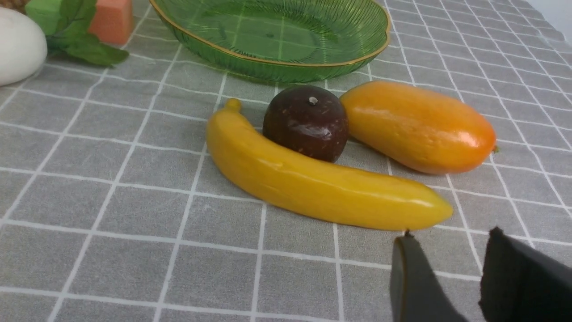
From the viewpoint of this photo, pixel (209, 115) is 0.330 m away.
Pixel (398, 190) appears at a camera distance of 0.261 m.
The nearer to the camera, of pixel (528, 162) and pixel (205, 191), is pixel (205, 191).
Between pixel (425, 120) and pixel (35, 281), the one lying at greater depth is pixel (425, 120).
